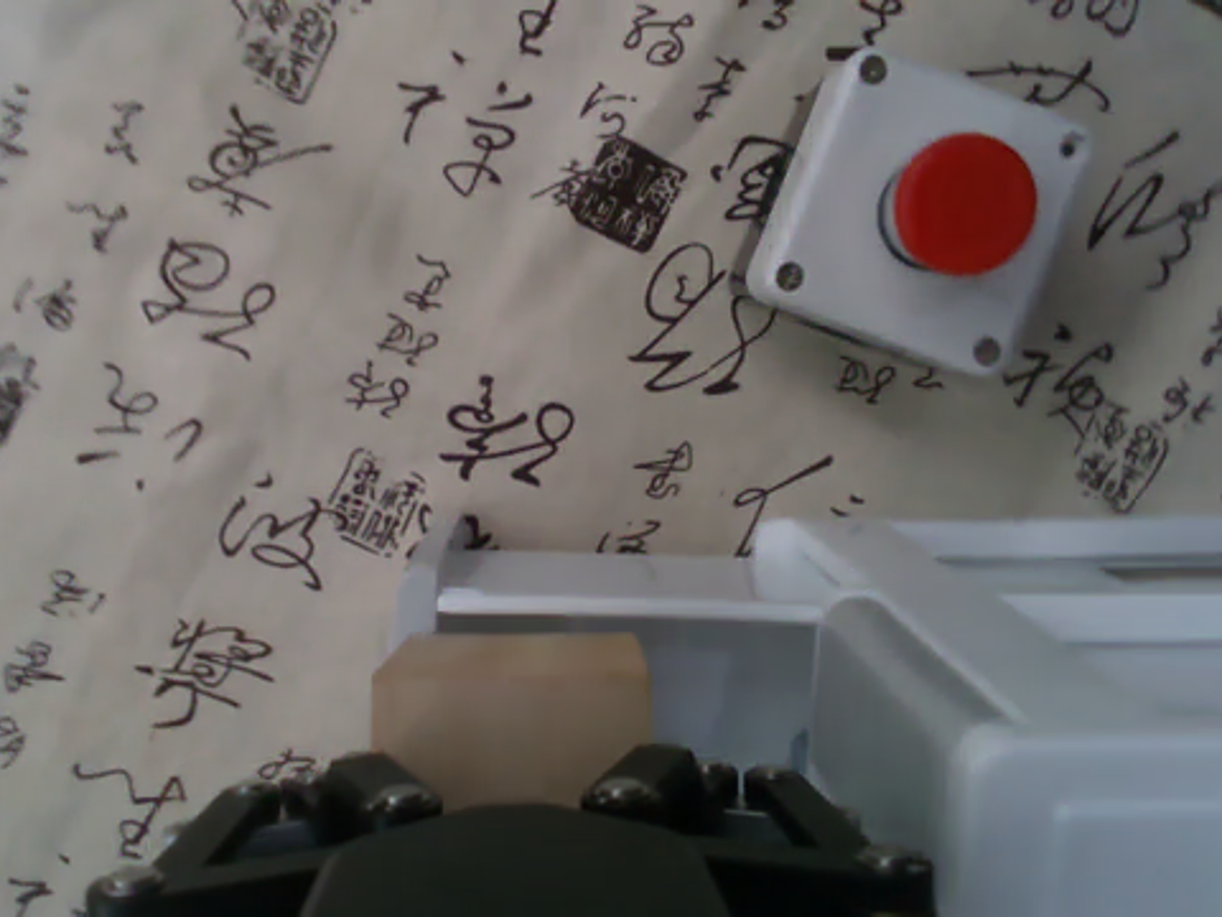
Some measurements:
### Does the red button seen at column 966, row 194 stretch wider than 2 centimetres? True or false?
True.

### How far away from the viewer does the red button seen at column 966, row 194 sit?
Its depth is about 26.8 centimetres.

